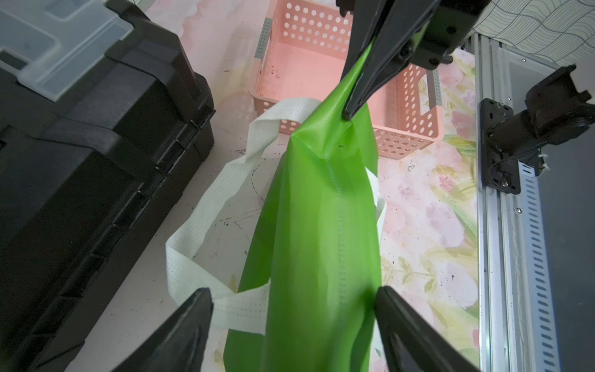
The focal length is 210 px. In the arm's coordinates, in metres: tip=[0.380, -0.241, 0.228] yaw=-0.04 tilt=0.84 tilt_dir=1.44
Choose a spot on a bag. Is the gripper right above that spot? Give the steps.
Bag: pixel (310, 281)
Spot straight below the gripper: (293, 299)
Gap right in the image ~ 0.007 m
Gap up in the image ~ 0.007 m
Image right, in the arm's axes = (cos(yaw), sin(yaw)) = (cos(-0.04), sin(-0.04)) = (0.999, -0.040)
Image up, in the arm's axes = (-sin(yaw), cos(yaw)) = (0.040, 0.999)
Move = gap right * image right + gap up * image up = 0.007 * (0.999, -0.040) + 0.007 * (0.040, 0.999) = (0.007, 0.007) m
Goal = tip + move = (0.380, -0.241) + (0.007, 0.007) = (0.387, -0.234) m
Length of the move = sqrt(0.007**2 + 0.007**2) = 0.010 m
Lined up (within 0.02 m)? 0.010 < 0.02, so yes
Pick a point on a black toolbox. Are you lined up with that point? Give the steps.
Black toolbox: pixel (104, 152)
Spot straight below the gripper: (293, 299)
Gap right in the image ~ -0.133 m
Gap up in the image ~ 0.085 m
Image right, in the arm's axes = (cos(yaw), sin(yaw)) = (cos(-0.04), sin(-0.04)) = (0.999, -0.040)
Image up, in the arm's axes = (-sin(yaw), cos(yaw)) = (0.040, 0.999)
Move = gap right * image right + gap up * image up = -0.133 * (0.999, -0.040) + 0.085 * (0.040, 0.999) = (-0.129, 0.090) m
Goal = tip + move = (0.380, -0.241) + (-0.129, 0.090) = (0.251, -0.151) m
Length of the move = sqrt((-0.129)**2 + 0.090**2) = 0.157 m
Lined up (within 0.02 m)? 0.157 >= 0.02, so no
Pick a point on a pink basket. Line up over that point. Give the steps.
Pink basket: pixel (298, 64)
Spot straight below the gripper: (293, 299)
Gap right in the image ~ 0.030 m
Gap up in the image ~ 0.367 m
Image right, in the arm's axes = (cos(yaw), sin(yaw)) = (cos(-0.04), sin(-0.04)) = (0.999, -0.040)
Image up, in the arm's axes = (-sin(yaw), cos(yaw)) = (0.040, 0.999)
Move = gap right * image right + gap up * image up = 0.030 * (0.999, -0.040) + 0.367 * (0.040, 0.999) = (0.045, 0.365) m
Goal = tip + move = (0.380, -0.241) + (0.045, 0.365) = (0.425, 0.124) m
Length of the move = sqrt(0.045**2 + 0.365**2) = 0.368 m
Already lined up (within 0.02 m)? 0.368 >= 0.02, so no
